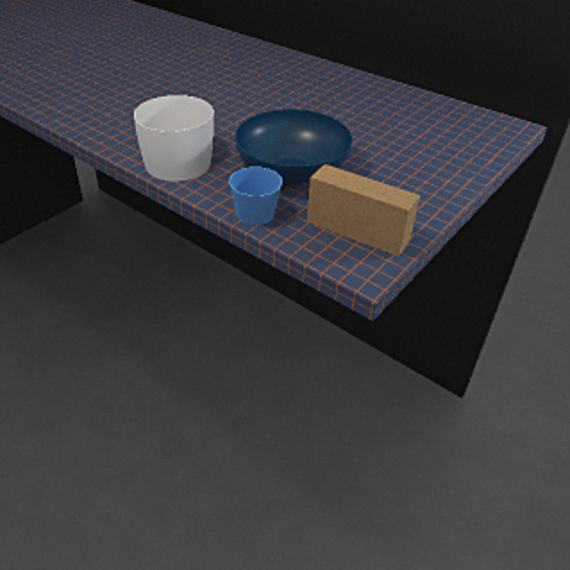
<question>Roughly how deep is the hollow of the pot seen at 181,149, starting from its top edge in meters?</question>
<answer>0.083</answer>
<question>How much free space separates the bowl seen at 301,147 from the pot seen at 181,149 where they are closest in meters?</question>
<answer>0.034</answer>
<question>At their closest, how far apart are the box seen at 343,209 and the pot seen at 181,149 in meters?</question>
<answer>0.186</answer>
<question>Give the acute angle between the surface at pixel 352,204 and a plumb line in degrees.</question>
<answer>0</answer>
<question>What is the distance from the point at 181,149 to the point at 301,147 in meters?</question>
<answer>0.205</answer>
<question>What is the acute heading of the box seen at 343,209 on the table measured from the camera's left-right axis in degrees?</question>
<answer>31</answer>
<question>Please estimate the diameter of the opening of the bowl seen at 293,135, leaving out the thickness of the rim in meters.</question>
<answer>0.171</answer>
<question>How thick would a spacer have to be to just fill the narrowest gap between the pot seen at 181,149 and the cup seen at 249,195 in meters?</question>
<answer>0.088</answer>
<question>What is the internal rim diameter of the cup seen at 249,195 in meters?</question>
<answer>0.068</answer>
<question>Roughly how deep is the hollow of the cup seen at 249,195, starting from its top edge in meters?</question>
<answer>0.047</answer>
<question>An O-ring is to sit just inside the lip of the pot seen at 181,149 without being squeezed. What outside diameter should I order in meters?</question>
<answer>0.115</answer>
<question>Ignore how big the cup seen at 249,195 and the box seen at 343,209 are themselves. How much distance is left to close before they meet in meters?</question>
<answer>0.038</answer>
